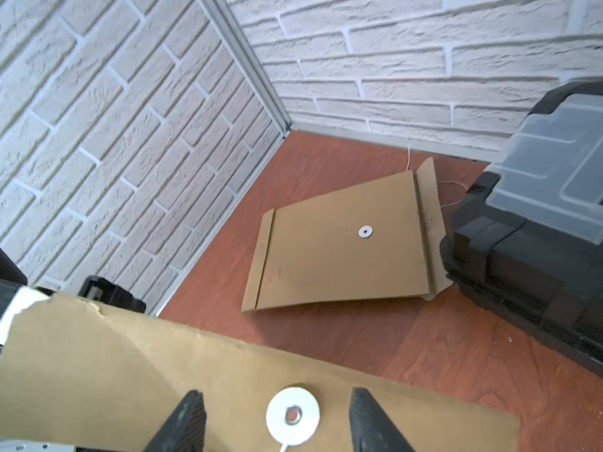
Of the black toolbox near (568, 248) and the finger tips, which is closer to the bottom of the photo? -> The finger tips are closer to the bottom edge than the black toolbox near (568, 248).
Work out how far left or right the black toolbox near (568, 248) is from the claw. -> To line the gripper up with the black toolbox near (568, 248), it needs to move 21.9 cm right.
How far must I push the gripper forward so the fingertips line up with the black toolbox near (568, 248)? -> In the pointing direction, the distance still to close between the jaws and the black toolbox near (568, 248) is 13.1 cm.
